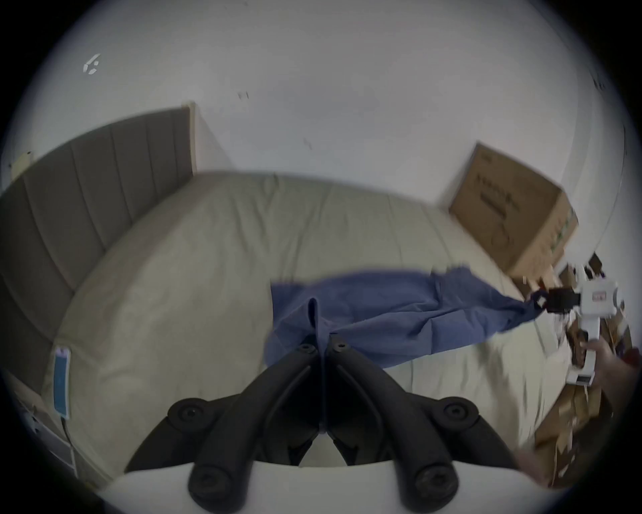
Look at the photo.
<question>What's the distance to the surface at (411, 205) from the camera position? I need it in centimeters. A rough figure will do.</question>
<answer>About 87 centimeters.</answer>
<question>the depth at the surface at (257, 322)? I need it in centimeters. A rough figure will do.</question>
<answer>About 30 centimeters.</answer>
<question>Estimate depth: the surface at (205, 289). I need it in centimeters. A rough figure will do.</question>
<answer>About 32 centimeters.</answer>
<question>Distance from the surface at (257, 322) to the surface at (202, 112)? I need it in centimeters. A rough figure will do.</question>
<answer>About 98 centimeters.</answer>
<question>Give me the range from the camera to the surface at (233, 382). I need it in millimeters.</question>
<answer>About 214 millimeters.</answer>
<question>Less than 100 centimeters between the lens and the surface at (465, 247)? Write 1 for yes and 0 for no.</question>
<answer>1</answer>
